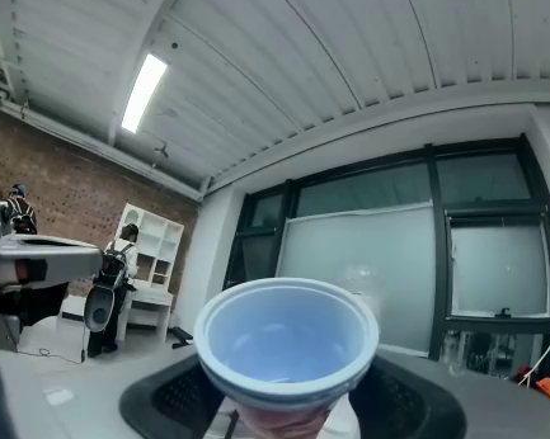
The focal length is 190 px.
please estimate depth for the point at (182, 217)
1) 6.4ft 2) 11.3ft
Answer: 2)
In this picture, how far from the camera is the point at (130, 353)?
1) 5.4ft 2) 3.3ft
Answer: 1)
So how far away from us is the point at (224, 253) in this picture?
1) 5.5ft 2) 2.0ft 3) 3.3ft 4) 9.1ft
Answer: 4)
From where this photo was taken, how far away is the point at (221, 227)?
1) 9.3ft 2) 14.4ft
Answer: 1)
